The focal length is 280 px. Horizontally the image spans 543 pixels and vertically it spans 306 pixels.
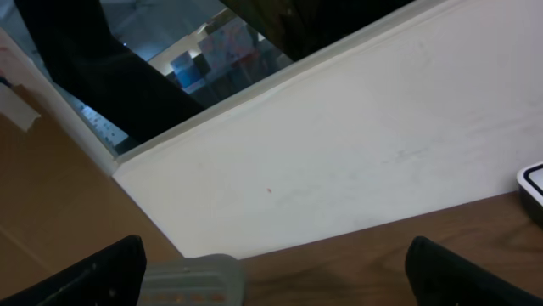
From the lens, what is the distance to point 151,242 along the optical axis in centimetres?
68.8

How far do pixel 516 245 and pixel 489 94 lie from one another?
0.23m

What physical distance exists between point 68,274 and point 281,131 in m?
0.47

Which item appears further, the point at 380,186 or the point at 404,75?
the point at 380,186

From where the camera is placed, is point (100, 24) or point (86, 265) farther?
point (100, 24)

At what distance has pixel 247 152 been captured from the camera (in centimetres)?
56.4

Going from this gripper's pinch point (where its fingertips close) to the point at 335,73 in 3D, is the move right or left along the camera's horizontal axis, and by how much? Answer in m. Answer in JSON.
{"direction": "right", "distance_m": 0.104}

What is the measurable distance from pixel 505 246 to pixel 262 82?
483mm

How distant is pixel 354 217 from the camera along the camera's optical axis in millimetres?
589

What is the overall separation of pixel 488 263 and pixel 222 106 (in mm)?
522

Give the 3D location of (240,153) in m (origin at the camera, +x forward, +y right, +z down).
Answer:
(0.569, -0.068, 0.000)

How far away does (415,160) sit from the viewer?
0.50 metres

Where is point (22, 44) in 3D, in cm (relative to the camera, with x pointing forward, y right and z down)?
(58.3, -53.6, -23.2)

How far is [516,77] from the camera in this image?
40.9cm

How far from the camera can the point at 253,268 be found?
66.8 cm

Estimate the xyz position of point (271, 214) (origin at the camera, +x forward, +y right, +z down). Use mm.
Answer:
(631, -5, 140)

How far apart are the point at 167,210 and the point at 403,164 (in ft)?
1.81

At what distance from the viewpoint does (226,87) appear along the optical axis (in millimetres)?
552

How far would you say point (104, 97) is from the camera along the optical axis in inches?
24.24

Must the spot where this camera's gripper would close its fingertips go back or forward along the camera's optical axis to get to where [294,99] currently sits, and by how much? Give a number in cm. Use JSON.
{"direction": "forward", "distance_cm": 39.7}

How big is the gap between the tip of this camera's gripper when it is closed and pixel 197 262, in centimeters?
24.0

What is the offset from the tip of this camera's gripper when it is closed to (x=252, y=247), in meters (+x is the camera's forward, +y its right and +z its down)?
(0.599, -0.052, 0.204)

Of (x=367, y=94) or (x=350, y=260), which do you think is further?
(x=350, y=260)

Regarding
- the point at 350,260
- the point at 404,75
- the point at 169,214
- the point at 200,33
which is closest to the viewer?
the point at 404,75

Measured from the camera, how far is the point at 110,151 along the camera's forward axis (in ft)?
2.21

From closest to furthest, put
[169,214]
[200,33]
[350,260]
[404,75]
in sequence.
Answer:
[404,75] < [200,33] < [350,260] < [169,214]

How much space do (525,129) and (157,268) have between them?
0.59 meters
